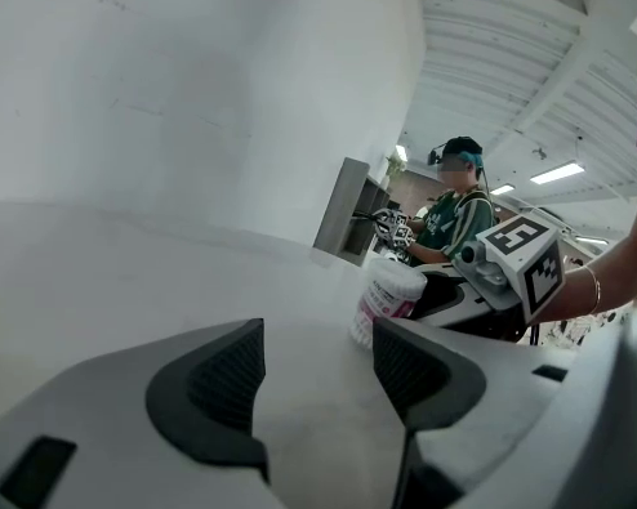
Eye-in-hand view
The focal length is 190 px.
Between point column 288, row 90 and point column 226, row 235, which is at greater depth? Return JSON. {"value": "point column 288, row 90"}
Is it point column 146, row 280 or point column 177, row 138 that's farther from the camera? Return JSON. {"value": "point column 177, row 138"}
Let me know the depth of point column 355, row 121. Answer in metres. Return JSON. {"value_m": 0.773}
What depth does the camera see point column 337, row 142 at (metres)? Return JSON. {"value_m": 0.741}
